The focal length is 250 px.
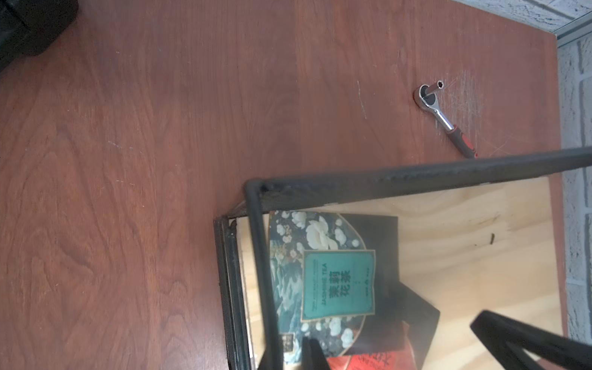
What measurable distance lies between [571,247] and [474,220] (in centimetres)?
64.2

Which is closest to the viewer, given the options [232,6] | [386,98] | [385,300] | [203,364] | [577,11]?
[385,300]

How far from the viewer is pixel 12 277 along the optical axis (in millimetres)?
233

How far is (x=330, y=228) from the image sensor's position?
154 mm

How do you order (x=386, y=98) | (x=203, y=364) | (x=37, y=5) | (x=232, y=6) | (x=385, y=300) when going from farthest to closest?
(x=386, y=98), (x=232, y=6), (x=203, y=364), (x=37, y=5), (x=385, y=300)

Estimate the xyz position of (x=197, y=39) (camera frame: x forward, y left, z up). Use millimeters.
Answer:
(308, 116, 160)

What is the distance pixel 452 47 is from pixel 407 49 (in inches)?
3.92

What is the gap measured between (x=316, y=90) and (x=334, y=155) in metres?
0.087

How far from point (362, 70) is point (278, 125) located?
0.516ft

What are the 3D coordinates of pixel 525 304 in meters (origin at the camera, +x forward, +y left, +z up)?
(0.197, -0.186, -0.091)

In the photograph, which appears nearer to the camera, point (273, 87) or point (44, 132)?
point (44, 132)

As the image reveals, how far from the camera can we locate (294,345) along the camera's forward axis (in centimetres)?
14.8

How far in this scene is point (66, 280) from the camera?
245mm

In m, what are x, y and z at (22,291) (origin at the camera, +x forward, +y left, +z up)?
(0.234, 0.260, -0.095)

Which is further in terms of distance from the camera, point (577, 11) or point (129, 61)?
point (577, 11)

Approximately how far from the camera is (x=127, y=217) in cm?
26.7

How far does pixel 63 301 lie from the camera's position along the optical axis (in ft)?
0.797

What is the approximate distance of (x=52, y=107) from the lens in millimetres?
254

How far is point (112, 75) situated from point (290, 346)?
305 mm

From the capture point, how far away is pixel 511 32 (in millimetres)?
500

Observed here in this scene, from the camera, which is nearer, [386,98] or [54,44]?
[54,44]

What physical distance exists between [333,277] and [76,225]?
26.4 cm

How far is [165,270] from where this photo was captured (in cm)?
27.4
